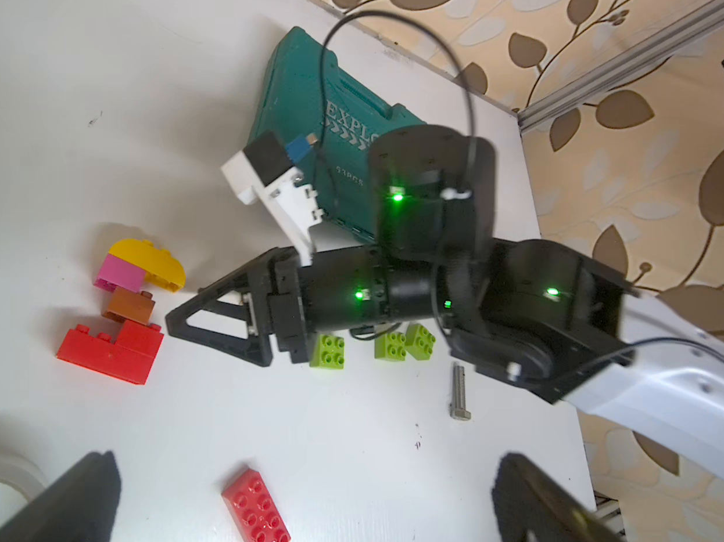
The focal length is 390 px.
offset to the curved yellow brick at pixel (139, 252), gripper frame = 14 centimeters to the left, 5 centimeters down, 22 centimeters forward
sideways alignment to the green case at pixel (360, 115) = 7 centimeters to the right
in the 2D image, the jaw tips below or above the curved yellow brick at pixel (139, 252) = below
